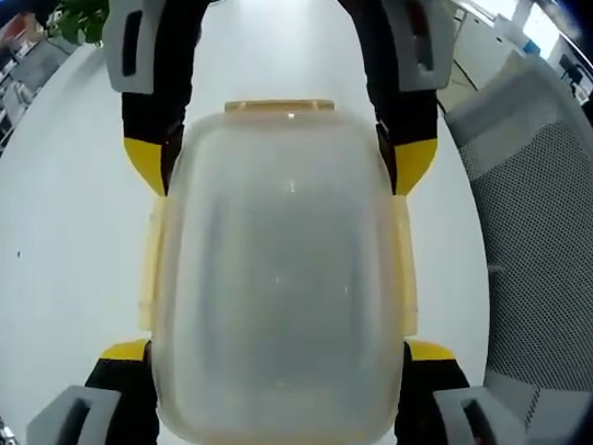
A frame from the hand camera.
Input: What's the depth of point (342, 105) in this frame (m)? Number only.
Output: 0.220
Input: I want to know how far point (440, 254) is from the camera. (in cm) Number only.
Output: 16.6
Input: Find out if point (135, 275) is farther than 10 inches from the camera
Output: No
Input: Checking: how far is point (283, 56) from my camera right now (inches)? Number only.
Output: 10.0
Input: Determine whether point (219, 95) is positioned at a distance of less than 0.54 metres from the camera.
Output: Yes
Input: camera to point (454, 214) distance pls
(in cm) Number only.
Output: 17.9
